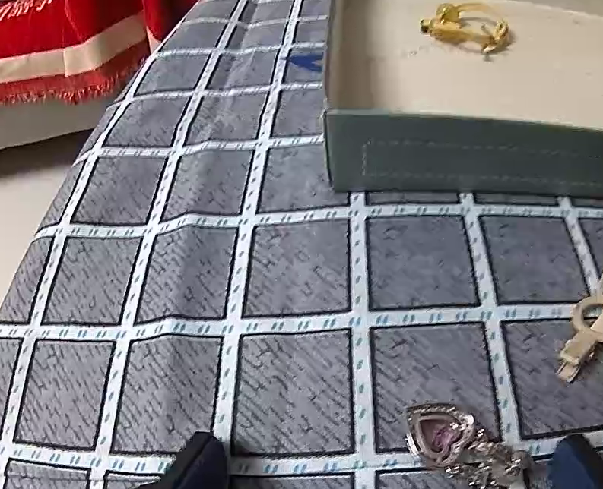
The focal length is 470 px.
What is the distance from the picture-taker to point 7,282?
91.8 centimetres

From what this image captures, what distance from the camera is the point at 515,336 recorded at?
0.126 meters

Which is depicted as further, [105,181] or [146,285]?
[105,181]

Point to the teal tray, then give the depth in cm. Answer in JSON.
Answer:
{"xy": [535, 156], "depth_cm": 14.4}

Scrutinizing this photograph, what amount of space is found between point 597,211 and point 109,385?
18.4cm

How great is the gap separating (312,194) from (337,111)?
1.49 inches

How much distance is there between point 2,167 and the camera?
1178mm

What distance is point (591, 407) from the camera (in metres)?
0.108

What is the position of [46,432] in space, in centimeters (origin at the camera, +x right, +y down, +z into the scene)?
(-8.5, 5.5, 12.6)

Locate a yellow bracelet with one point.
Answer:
(467,23)

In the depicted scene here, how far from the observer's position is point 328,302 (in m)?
0.142

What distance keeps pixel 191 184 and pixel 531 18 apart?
0.240m

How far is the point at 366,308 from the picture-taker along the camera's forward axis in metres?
0.138

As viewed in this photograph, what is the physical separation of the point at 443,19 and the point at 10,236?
1.106 metres

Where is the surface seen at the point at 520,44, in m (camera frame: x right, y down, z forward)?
(0.119, -0.120, 0.232)

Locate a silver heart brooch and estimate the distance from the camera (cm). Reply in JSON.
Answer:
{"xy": [445, 438], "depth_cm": 10.9}

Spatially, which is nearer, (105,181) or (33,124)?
(105,181)

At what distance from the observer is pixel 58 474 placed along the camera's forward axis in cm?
11.7

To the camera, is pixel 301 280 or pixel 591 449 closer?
pixel 591 449

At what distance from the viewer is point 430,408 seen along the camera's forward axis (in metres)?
0.115
